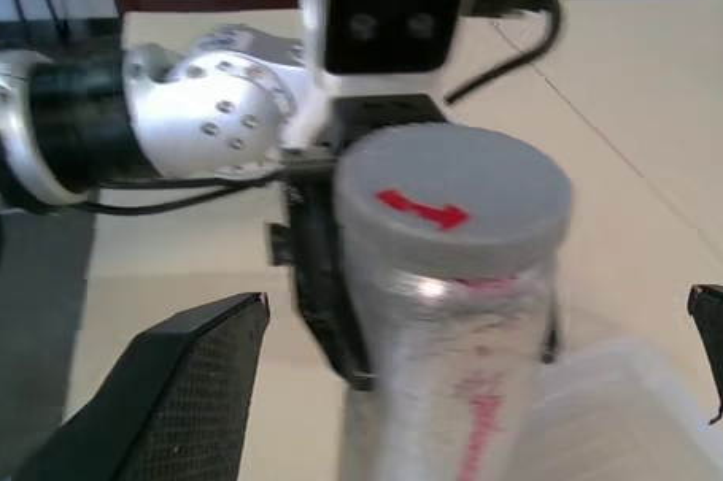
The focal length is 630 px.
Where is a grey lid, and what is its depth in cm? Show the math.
Position in the image: (437, 199)
Opposite edges: (336, 200), (571, 200)
Size in the image = 571 − 336 = 235 px
True size ≈ 4.5 cm
Depth = focal length × true size ÷ size in the image = 630 × 4.5 ÷ 235 = 12.1 cm
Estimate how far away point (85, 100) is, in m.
0.25
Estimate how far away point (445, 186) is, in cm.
12.2
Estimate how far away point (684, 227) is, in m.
0.44
